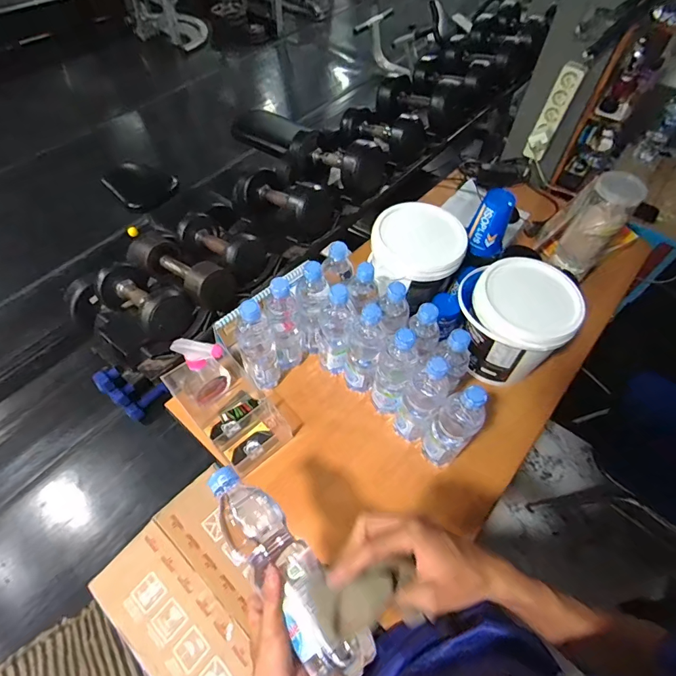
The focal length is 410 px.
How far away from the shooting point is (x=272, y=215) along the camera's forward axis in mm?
1109

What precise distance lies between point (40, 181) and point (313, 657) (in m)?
2.741

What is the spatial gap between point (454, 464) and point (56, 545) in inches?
58.14

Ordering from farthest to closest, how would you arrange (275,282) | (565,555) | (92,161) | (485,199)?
(92,161), (565,555), (485,199), (275,282)

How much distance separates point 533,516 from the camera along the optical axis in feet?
5.014

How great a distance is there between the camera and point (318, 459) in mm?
777

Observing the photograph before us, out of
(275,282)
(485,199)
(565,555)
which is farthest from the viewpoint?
(565,555)

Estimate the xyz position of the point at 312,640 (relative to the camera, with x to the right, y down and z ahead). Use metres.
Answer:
(-0.023, 0.281, 0.379)

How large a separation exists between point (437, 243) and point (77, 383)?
5.557 feet

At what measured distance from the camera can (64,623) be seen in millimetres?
1297

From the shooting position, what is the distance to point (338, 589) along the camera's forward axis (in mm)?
331

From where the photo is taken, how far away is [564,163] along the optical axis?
4.659 ft

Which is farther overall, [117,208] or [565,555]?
[117,208]

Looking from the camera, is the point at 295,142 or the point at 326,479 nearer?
the point at 326,479

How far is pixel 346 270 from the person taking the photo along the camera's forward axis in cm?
79.3

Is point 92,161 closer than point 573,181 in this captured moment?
No

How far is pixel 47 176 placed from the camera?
7.332 ft

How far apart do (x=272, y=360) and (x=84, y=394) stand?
1381 mm

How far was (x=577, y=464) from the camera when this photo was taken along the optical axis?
66.60 inches

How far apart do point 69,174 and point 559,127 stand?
93.09 inches

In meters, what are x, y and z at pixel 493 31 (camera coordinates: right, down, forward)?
(0.738, -1.452, 1.938)

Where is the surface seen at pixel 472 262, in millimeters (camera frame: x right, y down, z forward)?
(291, -164, 889)

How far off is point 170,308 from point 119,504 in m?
1.082
